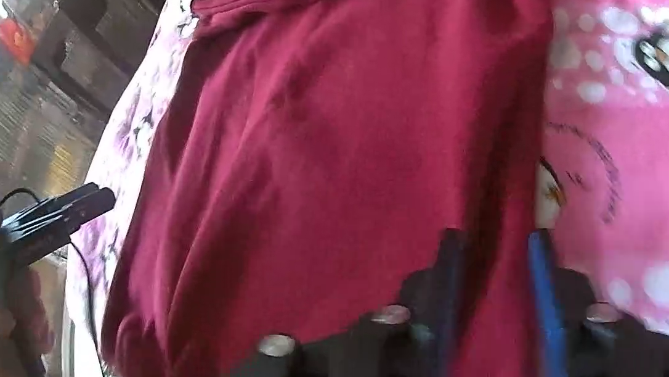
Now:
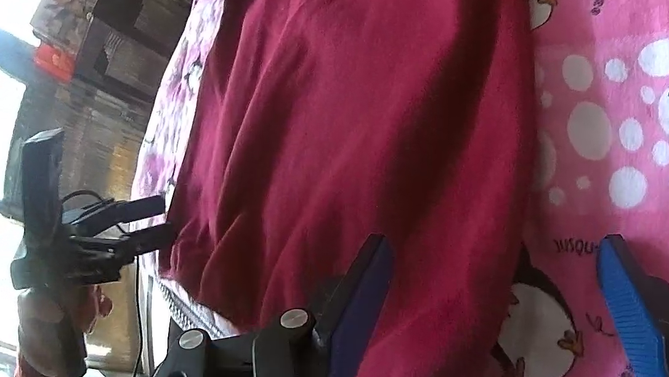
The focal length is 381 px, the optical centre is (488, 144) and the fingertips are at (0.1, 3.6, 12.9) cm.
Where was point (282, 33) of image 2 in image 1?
[242, 139]
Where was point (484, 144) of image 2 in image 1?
[481, 363]
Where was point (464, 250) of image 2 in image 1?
out of view
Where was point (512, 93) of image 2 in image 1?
[513, 311]
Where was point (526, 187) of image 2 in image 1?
out of view
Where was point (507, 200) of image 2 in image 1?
out of view
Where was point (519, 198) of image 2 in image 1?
out of view
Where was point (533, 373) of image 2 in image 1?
out of view
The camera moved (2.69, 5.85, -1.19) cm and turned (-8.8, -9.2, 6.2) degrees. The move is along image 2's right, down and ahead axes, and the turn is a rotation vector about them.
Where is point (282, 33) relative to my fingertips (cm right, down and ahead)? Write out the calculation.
Match in image 1: (242, 139)
Lens distortion: too large to triangulate
Depth by eye ≈ 23.5 cm
Right of the camera ≈ -14.7 cm
Down from the camera ≈ -8.0 cm
From the fingertips = (right, down, depth) - fingertips = (-14.7, -8.0, 23.5) - (0.1, 3.6, 12.9) = (-14.8, -11.6, 10.6) cm
Between the fingers? no
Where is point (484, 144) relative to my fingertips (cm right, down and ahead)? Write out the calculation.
Match in image 1: (481, 363)
Lens distortion: too large to triangulate
Depth by eye ≈ 14.5 cm
Right of the camera = (x - centre x) * depth / focal length = (484 - 488) * 14.5 / 381 = -0.2 cm
Down from the camera = (y - centre y) * depth / focal length = (144 - 144) * 14.5 / 381 = 0.0 cm
From the fingertips = (right, down, depth) - fingertips = (-0.2, 0.0, 14.5) - (0.1, 3.6, 12.9) = (-0.3, -3.6, 1.6) cm
Between the fingers? no
